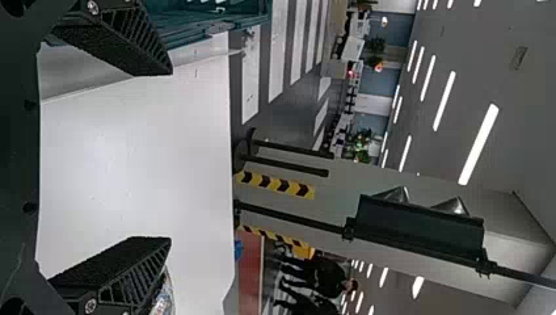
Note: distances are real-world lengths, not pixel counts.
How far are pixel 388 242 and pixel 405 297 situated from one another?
14.247 ft

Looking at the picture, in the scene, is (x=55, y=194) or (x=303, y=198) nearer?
(x=55, y=194)

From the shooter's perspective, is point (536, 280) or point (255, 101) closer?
point (536, 280)

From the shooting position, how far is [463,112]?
464.4 centimetres

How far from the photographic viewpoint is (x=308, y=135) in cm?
668.2

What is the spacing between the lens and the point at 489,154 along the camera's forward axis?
3.483 metres

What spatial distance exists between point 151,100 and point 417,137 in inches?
319.63

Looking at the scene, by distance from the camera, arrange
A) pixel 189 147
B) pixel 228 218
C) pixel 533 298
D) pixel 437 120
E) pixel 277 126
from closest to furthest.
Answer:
pixel 189 147
pixel 228 218
pixel 533 298
pixel 277 126
pixel 437 120

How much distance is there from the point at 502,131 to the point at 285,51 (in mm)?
2753

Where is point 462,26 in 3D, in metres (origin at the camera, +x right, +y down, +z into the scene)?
(3.689, -2.594, 5.644)

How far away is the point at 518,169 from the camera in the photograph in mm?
2829

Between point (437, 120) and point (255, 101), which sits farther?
point (437, 120)

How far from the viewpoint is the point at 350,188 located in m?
2.760

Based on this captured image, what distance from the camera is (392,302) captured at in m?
5.879

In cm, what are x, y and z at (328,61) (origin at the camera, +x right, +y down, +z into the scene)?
(115.3, -218.0, 650.3)

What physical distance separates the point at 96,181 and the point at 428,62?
9444 mm

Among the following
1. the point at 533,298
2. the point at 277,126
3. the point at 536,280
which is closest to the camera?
the point at 536,280

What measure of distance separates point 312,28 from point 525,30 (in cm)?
281.7

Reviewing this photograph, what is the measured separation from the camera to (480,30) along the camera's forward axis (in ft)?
15.257

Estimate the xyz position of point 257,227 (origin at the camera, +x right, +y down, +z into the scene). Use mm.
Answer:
(-218, 765, 3041)

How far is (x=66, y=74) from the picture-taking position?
1.043 ft

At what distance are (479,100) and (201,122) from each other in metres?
4.746

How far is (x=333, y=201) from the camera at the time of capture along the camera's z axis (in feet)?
8.704
